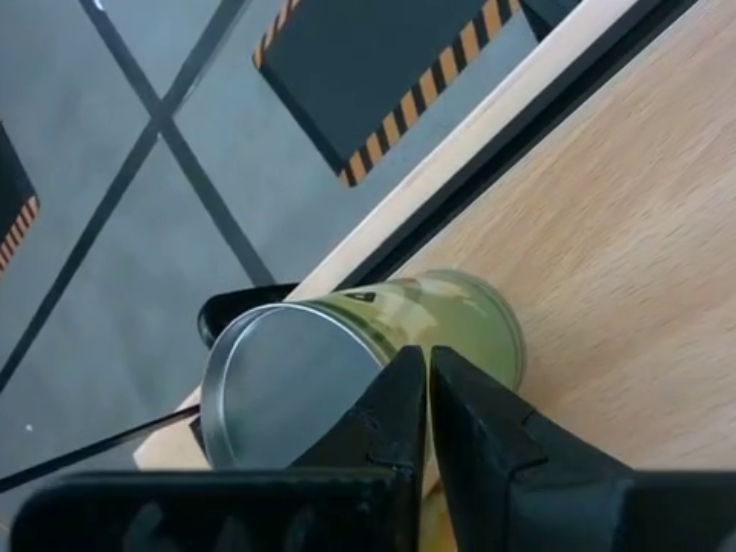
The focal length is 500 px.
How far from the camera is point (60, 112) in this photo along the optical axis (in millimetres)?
1802

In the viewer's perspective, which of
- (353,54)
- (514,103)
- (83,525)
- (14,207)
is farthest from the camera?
(14,207)

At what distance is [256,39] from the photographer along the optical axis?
1.331 m

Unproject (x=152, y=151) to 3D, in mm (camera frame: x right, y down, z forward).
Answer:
(-676, -393, 1577)

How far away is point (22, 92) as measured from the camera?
191.2 cm

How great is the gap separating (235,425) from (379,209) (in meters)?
0.151

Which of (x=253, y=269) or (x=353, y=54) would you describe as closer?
(x=353, y=54)

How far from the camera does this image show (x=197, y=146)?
1474 millimetres

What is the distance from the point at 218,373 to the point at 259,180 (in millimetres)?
1275

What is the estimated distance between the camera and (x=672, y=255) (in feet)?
0.537

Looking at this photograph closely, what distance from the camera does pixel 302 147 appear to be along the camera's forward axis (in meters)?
1.279

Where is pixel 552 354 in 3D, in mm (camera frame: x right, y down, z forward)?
(71, 30, 187)

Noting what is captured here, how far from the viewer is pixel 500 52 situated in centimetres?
99.9

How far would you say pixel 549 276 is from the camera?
18.5cm

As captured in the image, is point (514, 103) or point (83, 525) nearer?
point (83, 525)

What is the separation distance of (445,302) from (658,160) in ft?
0.283

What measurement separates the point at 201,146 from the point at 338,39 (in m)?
0.530

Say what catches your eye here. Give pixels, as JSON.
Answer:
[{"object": "green can", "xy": [393, 345]}]
